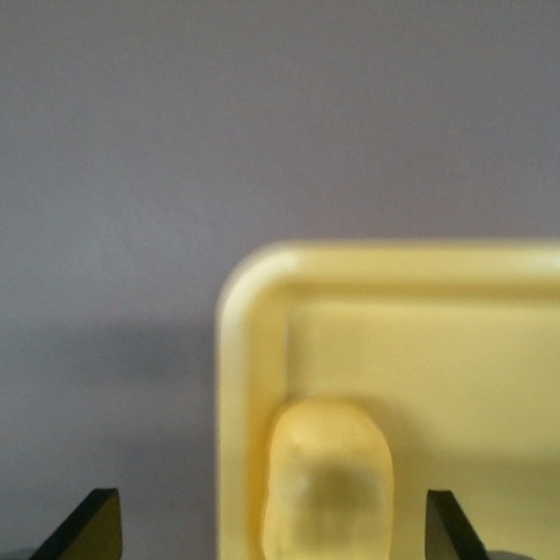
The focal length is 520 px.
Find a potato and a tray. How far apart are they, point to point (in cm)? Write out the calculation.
Potato: at (326, 520), depth: about 23.3 cm
Tray: at (436, 268), depth: about 22.6 cm
Difference across the image: about 12.2 cm
Depth difference = 23.3 - 22.6 = 0.7 cm
Total distance = sqrt(difference across the image^2 + depth difference^2) = sqrt(12.2^2 + 0.7^2) = 12.2 cm
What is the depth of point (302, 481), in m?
0.232
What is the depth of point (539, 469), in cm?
24.2
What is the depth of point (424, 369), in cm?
25.1
